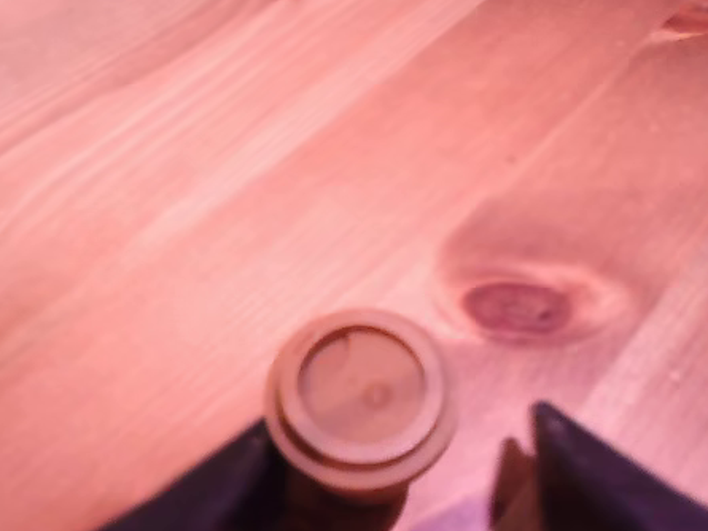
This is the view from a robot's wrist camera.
(1) Give the depth of the table located at (x=183, y=135) relative to the camera. Give it in mm. Answer in JSON.
Solution: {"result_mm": 184}
(2) What's the range from the camera to point (x=355, y=304) (mm)? Answer in JSON.
Solution: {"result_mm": 155}
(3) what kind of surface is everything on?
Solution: it's a wooden surface with visible grain and a dark knot.
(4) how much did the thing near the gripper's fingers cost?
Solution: i can't tell what it cost from the photo.
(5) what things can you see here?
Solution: a small round brown object with a rimmed top, and dark gripper fingers
(6) Find the depth of the point located at (x=361, y=398). Give it in mm. Answer in JSON.
Solution: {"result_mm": 110}
